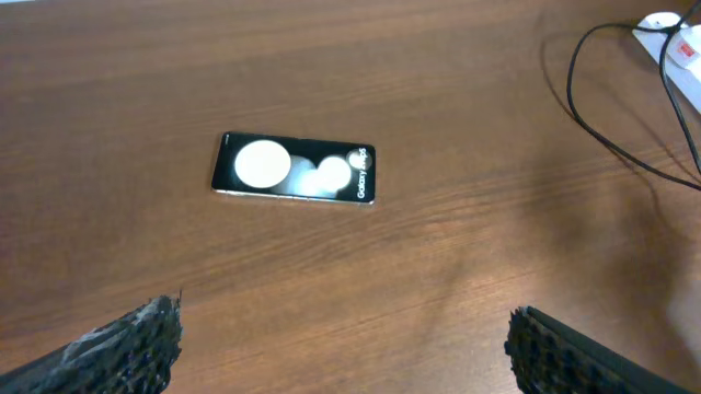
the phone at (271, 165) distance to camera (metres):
0.37
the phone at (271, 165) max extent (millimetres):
164
